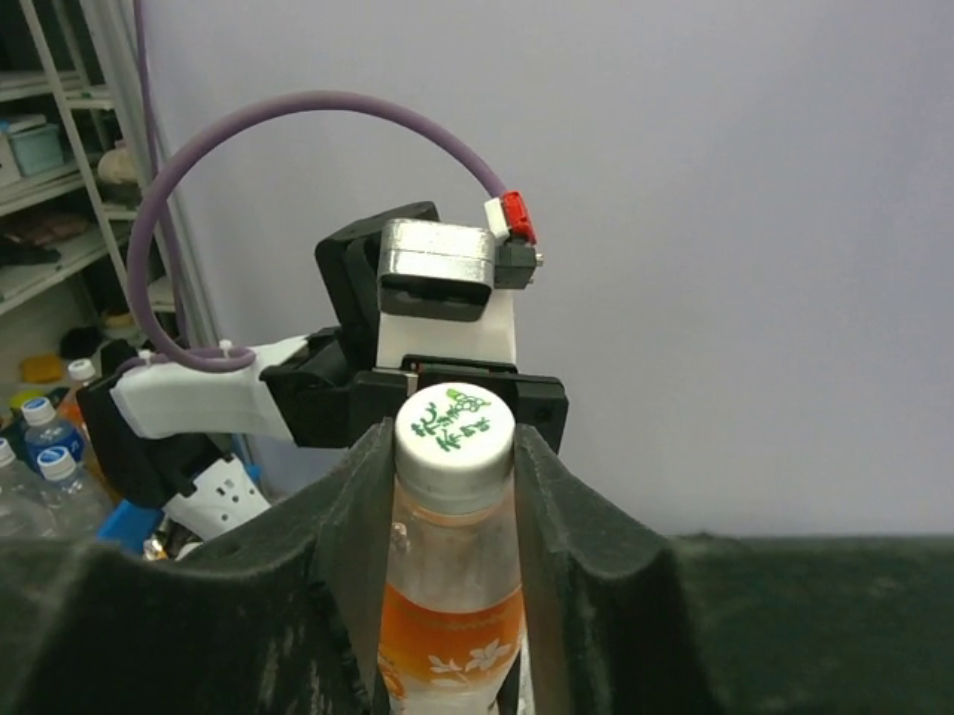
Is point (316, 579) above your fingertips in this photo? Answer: No.
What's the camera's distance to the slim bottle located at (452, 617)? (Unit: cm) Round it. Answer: 14 cm.
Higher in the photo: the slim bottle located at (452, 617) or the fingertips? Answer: The fingertips.
